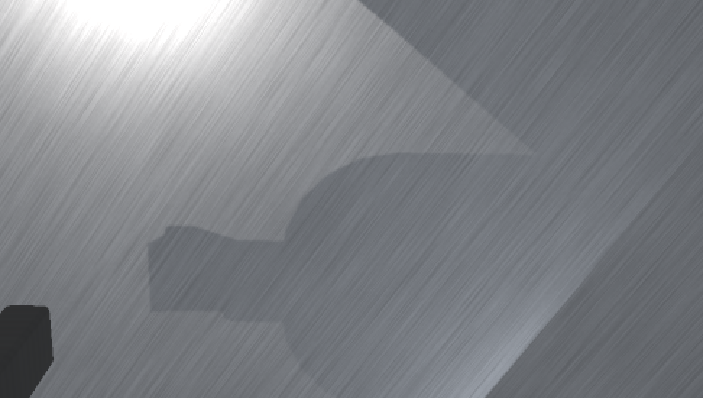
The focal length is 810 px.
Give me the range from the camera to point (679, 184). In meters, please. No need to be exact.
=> 0.17 m from the camera.
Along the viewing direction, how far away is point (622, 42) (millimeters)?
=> About 159 mm from the camera.
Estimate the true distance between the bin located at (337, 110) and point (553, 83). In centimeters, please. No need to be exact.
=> Around 4 cm.
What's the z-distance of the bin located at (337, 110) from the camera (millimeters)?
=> I'd say 163 mm.
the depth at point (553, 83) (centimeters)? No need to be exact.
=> About 16 cm.
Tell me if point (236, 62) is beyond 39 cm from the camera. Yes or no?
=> No.
